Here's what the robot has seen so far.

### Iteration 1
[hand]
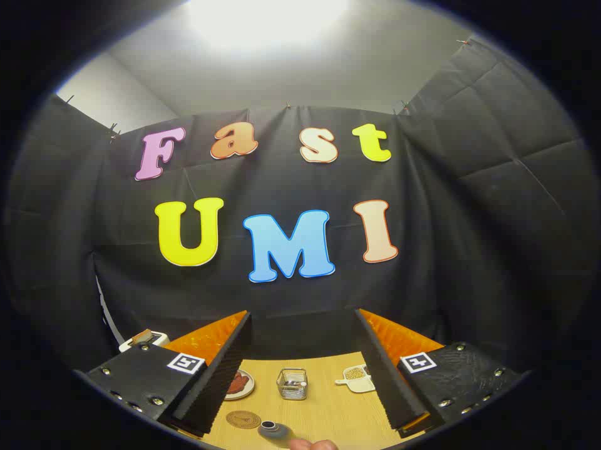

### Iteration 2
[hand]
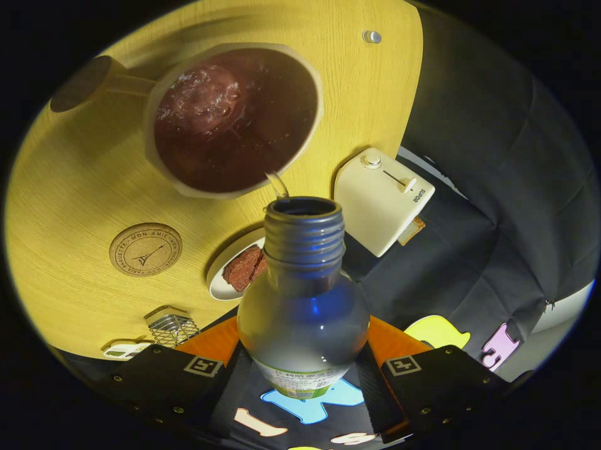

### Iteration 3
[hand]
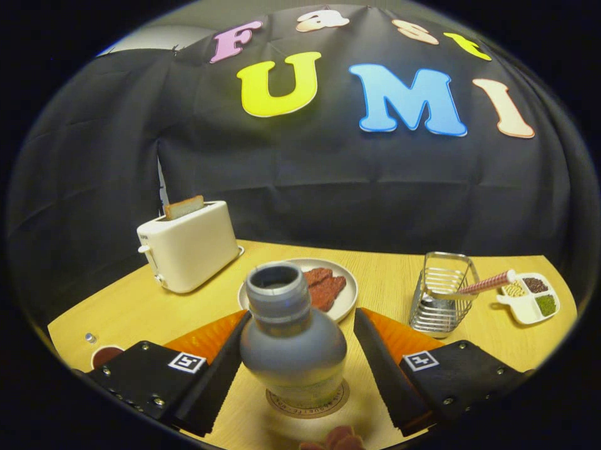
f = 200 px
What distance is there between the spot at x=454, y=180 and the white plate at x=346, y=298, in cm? 45.9 centimeters.
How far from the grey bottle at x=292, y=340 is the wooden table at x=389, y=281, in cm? 33.8 centimeters.
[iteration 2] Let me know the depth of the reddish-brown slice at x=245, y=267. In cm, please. 35.9 centimeters.
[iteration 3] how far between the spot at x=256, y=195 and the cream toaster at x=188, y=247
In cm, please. 32.0 centimeters.
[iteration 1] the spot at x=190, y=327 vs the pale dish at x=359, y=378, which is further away The spot at x=190, y=327.
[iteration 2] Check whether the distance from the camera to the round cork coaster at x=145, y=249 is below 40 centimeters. Yep.
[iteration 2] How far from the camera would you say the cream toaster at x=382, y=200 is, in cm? 32.9 centimeters.
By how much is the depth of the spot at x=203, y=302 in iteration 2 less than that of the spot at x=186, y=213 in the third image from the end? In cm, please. 36.1 centimeters.
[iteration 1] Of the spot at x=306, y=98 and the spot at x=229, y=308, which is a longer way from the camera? The spot at x=306, y=98.
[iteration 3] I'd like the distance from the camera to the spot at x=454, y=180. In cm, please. 43.2 centimeters.
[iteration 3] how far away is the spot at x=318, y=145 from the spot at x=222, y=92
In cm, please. 46.2 centimeters.
